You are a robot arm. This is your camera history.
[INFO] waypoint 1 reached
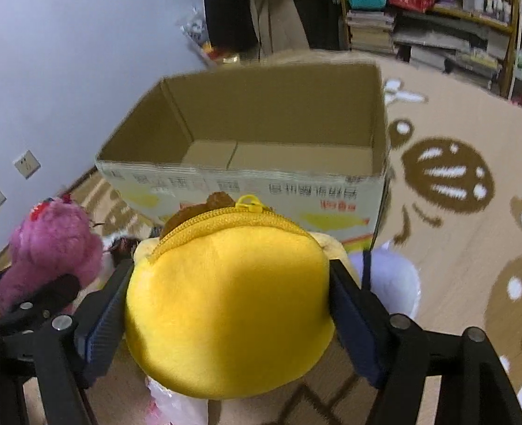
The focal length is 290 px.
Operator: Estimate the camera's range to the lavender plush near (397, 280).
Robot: 18.4 cm.
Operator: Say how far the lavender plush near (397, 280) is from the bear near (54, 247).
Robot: 22.8 cm.
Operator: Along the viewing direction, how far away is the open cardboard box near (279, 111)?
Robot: 30.4 cm.
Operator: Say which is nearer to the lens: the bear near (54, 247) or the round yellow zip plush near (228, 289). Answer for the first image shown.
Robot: The round yellow zip plush.
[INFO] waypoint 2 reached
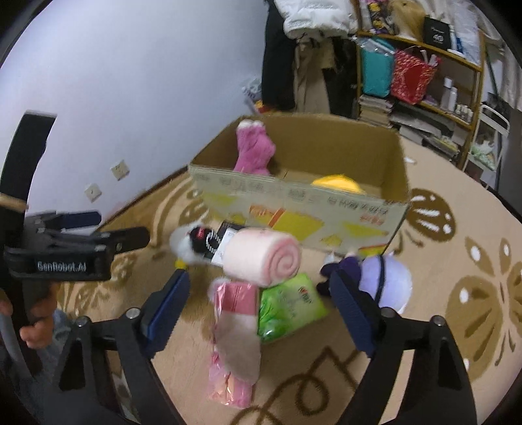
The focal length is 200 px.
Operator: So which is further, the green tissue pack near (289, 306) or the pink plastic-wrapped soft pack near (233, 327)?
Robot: The green tissue pack.
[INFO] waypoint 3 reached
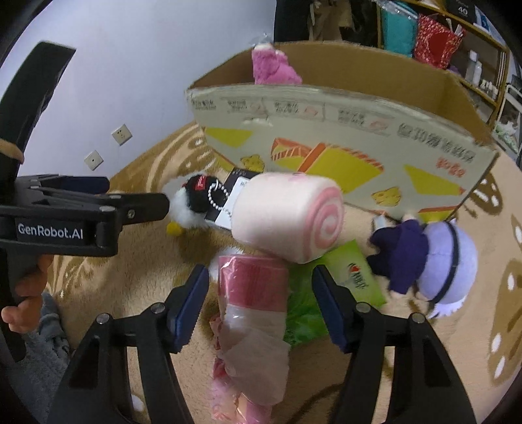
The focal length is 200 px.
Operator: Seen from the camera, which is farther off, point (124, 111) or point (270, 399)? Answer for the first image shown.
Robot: Point (124, 111).
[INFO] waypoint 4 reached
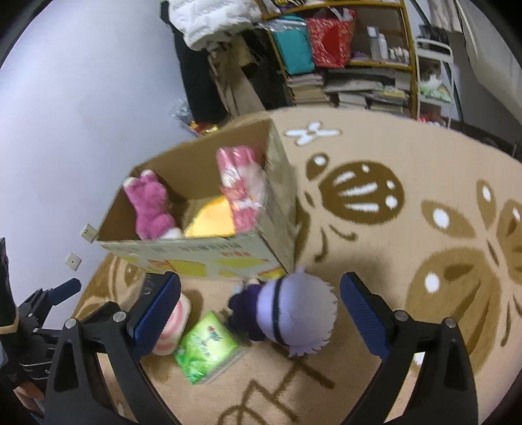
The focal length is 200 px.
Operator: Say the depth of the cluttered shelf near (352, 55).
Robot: 66.9 cm.
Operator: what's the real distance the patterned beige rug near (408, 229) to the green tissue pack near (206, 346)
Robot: 25.4 cm.
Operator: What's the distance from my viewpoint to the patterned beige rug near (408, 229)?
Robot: 18.7 cm.
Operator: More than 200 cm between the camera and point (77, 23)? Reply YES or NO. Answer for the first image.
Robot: NO.
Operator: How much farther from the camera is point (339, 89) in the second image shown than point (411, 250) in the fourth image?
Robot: 77.0 cm.
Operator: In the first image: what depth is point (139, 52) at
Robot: 97.3 cm.
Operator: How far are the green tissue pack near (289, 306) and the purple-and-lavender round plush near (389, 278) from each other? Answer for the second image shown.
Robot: 10.3 cm.
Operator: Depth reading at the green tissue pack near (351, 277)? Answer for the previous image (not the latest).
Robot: 11.8 cm.
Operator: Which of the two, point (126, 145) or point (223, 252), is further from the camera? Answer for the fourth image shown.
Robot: Point (126, 145).
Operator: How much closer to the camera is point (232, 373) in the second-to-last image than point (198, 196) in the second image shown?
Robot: 29.0 cm.
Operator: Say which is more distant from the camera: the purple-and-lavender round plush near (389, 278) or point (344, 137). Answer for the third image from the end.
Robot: Point (344, 137).
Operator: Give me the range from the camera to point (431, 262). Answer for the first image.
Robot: 22.5 cm.
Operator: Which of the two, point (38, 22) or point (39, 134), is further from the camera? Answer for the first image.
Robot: Point (39, 134).
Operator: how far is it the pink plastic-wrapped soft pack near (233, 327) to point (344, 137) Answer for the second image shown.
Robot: 27.2 cm.
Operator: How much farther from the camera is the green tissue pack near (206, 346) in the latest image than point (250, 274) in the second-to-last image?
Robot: 5.9 cm.
